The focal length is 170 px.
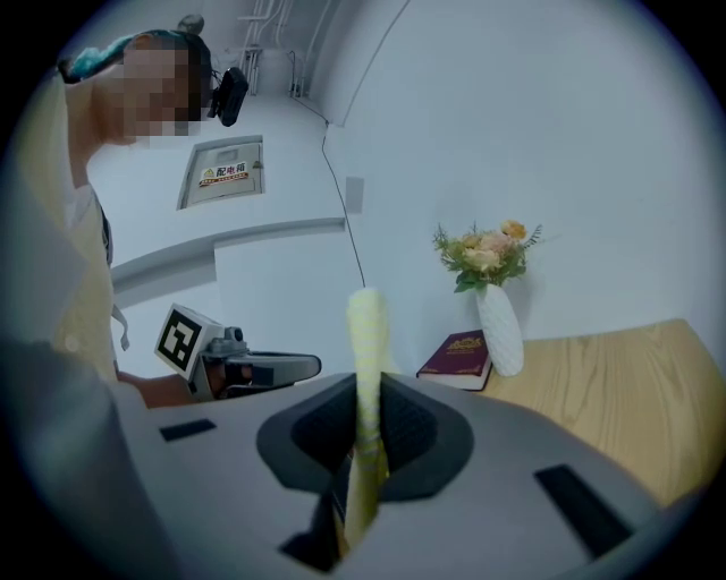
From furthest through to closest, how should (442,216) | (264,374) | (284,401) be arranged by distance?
(442,216)
(264,374)
(284,401)

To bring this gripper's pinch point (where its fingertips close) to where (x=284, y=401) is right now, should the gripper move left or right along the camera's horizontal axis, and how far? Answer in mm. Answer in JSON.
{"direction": "left", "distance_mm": 29}

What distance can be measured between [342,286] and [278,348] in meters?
0.417

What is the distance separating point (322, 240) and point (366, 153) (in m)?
0.507

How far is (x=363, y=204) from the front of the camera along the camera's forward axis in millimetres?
866

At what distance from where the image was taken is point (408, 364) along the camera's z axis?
793 mm

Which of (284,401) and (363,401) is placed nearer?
(284,401)

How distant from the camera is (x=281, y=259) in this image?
2.468 feet

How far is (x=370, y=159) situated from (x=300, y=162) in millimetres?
451

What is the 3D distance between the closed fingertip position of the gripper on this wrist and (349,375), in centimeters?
1.1

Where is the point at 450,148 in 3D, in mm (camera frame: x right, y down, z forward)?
(244, -415, 397)

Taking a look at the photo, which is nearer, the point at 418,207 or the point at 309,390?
the point at 309,390

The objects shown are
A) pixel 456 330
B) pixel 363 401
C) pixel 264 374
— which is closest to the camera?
pixel 363 401

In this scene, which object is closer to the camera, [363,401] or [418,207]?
[363,401]

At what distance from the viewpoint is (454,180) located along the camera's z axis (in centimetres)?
42.8

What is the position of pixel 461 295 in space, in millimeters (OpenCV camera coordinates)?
(298, 23, 514)

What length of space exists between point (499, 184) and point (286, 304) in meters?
0.864

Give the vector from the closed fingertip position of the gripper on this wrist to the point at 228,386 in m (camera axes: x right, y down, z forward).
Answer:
(-0.150, 0.058, 0.037)

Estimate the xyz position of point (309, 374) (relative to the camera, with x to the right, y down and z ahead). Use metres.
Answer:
(-0.069, 0.099, 0.178)

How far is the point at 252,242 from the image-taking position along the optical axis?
2.311ft

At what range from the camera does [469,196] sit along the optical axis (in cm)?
40.7

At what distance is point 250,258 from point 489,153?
952mm

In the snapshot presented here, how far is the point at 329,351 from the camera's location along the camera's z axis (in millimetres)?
753

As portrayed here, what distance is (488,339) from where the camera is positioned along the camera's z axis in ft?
0.970

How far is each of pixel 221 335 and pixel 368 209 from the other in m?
0.837

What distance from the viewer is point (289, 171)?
806 mm

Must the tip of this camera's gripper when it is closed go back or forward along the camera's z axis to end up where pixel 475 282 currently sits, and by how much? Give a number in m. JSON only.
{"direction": "forward", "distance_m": 0.195}
